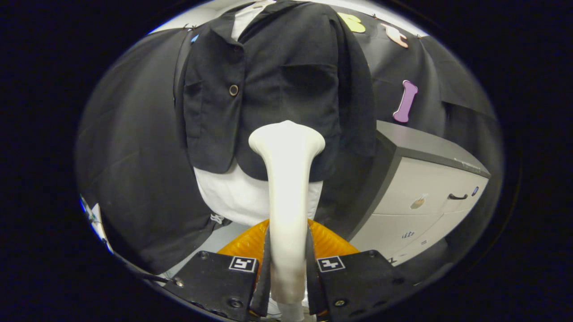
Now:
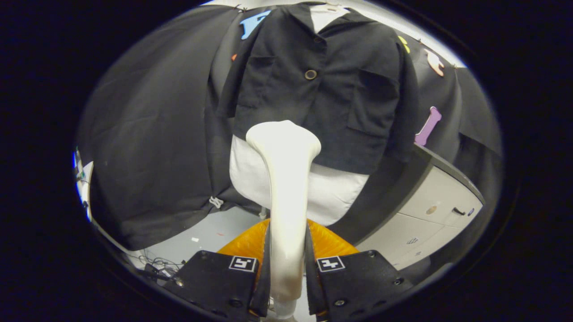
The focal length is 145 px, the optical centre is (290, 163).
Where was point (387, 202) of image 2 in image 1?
[362, 202]
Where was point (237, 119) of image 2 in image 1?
[190, 150]
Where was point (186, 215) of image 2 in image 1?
[192, 235]
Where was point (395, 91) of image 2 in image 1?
[331, 78]
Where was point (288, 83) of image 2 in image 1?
[216, 106]
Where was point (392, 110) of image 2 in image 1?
[331, 101]
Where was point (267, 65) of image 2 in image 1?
[198, 91]
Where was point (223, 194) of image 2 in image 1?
hidden
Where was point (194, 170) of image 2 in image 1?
[187, 193]
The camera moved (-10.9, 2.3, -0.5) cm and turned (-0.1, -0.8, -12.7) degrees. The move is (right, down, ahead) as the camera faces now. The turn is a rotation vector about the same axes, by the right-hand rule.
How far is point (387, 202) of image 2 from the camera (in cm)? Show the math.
Match in image 1: (362, 202)
Lens distortion: too large to triangulate
Depth by eye: about 30.4 cm
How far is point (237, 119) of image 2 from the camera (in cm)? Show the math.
Match in image 1: (190, 150)
Lens distortion: too large to triangulate
Depth by eye: about 30.4 cm
